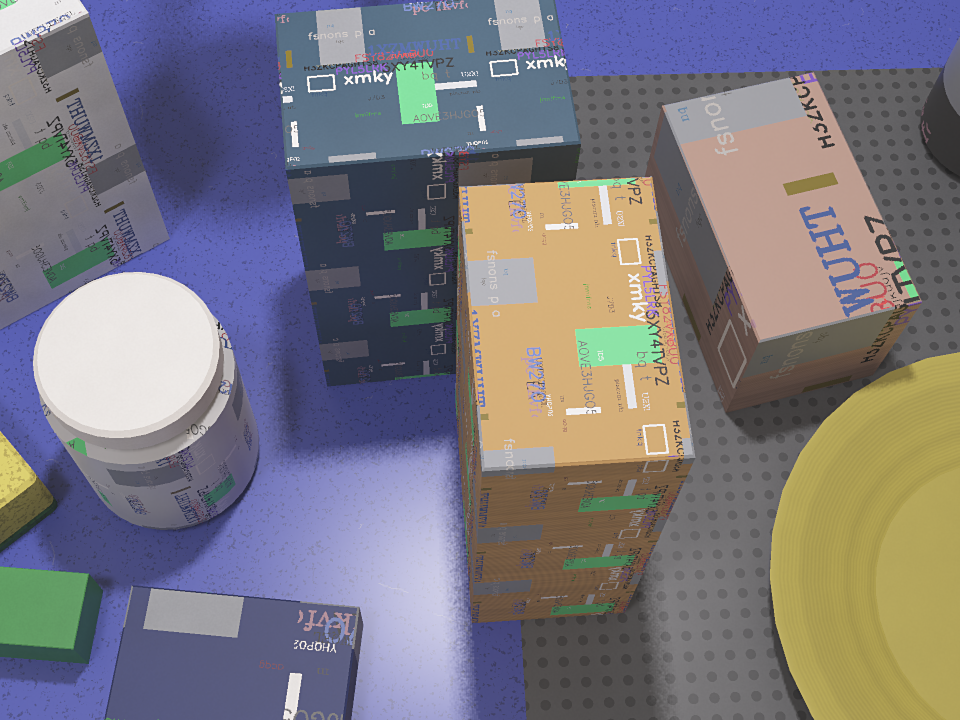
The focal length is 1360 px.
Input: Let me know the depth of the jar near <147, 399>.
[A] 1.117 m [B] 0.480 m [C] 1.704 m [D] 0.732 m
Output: B
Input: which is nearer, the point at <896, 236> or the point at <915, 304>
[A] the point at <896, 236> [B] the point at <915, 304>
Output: B
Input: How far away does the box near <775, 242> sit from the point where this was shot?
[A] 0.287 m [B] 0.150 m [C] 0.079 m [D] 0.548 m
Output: D
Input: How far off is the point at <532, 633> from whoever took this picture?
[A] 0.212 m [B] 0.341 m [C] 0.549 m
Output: C
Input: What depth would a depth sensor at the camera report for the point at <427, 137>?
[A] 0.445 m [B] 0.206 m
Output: A
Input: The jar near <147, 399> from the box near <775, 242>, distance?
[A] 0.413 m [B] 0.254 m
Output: B
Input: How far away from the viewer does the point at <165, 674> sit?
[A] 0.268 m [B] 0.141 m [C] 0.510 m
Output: C
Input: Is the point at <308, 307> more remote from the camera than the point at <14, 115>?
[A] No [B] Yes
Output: B
